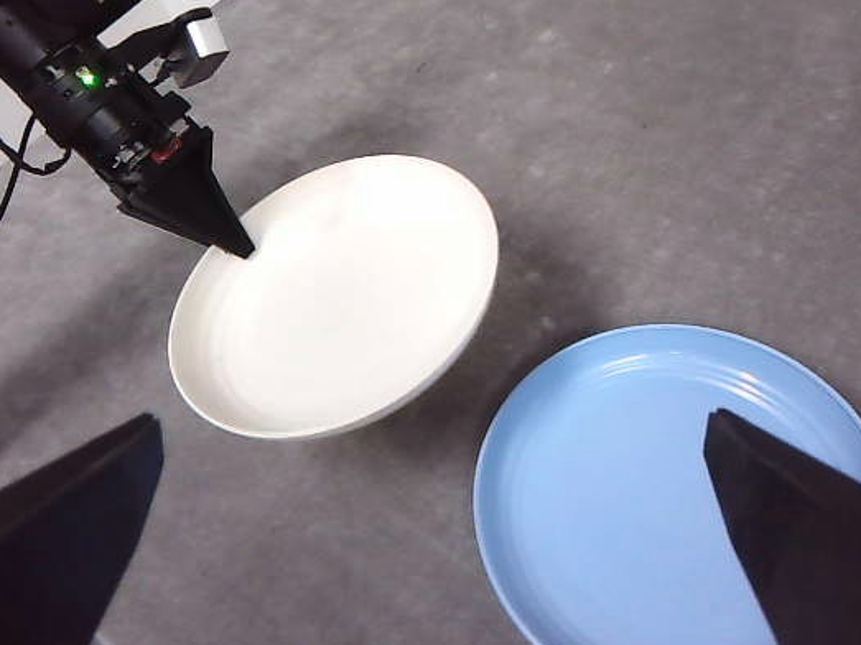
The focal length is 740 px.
**Question:** Which ways, and how much each, should the gripper shift so its fingertips land on the blue plate at 605,543? Answer in mm.
**Answer:** The move is 87 millimeters right, 201 millimeters down and 196 millimeters forward.

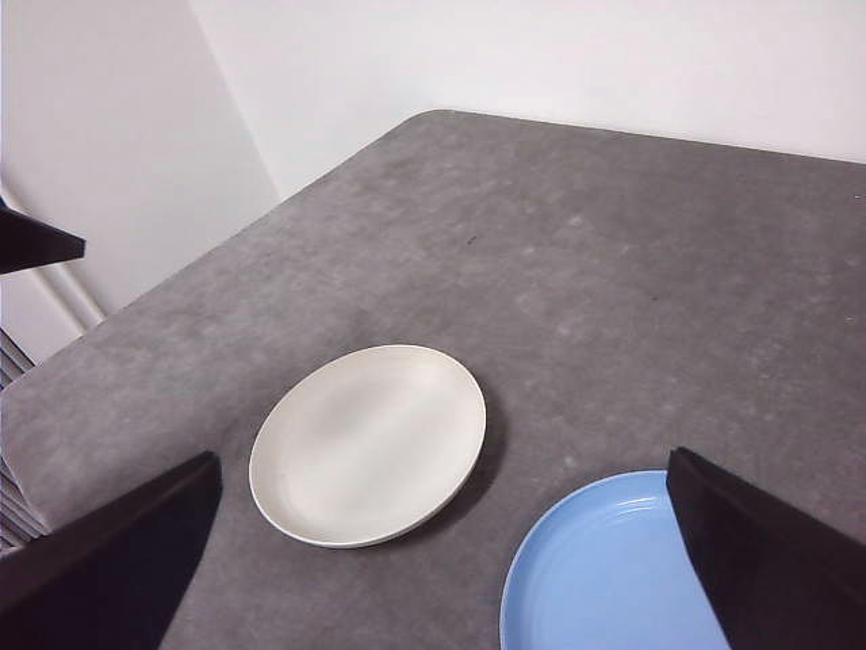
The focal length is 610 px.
**Question:** Which ways, and how much each, should the gripper shift so its fingertips land on the blue plate at 602,576? Answer in mm.
**Answer:** The move is 102 millimeters right, 222 millimeters down and 204 millimeters forward.

